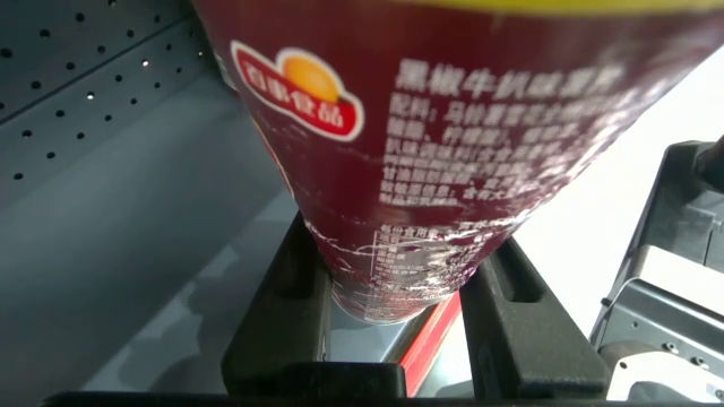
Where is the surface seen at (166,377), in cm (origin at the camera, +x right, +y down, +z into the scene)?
(-11.5, 9.9, 21.6)

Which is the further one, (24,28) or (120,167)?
(120,167)

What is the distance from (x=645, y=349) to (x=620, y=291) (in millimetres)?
63

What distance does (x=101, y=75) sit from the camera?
0.28 meters

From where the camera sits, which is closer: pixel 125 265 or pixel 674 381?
pixel 125 265

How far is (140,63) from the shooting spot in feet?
0.99

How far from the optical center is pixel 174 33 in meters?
0.31

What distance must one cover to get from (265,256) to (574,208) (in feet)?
1.31

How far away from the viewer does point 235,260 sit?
25.8cm

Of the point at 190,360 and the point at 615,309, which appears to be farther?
the point at 615,309

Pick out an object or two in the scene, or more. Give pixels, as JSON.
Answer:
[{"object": "can", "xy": [430, 135]}]

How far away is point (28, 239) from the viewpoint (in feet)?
0.84

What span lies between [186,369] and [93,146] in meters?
0.20

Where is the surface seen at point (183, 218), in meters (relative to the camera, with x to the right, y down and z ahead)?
(-0.132, 0.008, 0.274)

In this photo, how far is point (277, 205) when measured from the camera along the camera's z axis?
0.932 ft

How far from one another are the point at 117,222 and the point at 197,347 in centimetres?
11.6

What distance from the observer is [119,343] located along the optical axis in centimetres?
22.4

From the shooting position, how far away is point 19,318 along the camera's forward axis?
22.6 centimetres
